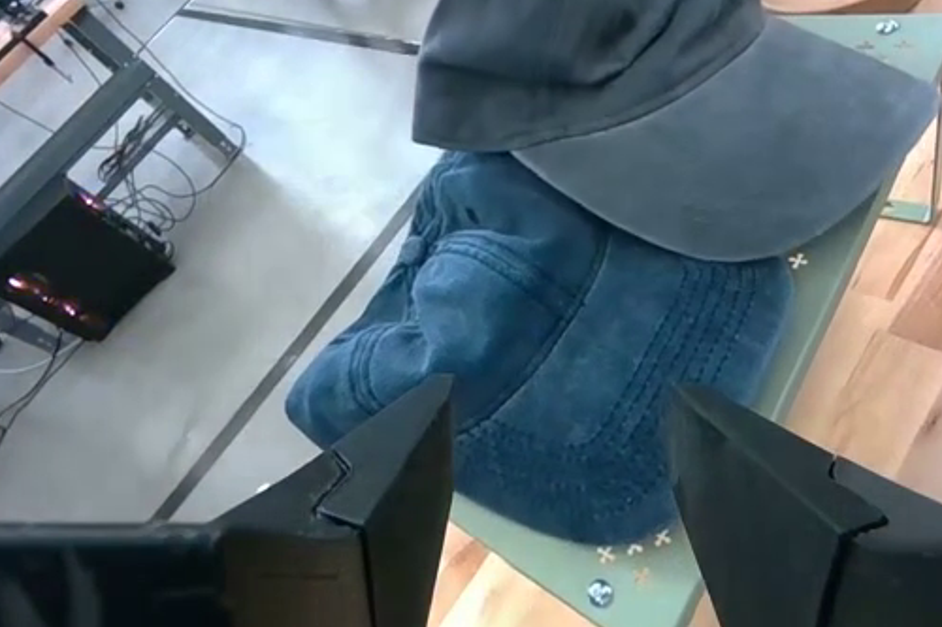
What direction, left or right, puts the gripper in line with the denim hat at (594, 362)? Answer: right
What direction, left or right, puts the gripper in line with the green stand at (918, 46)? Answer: right
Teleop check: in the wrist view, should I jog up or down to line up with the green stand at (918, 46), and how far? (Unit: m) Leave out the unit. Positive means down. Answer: -0.075
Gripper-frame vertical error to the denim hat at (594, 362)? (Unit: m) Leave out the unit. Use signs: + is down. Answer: 0.042
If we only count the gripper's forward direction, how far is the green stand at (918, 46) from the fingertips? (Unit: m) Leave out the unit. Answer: 0.217
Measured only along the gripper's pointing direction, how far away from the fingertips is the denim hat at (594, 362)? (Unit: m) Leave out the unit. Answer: 0.111
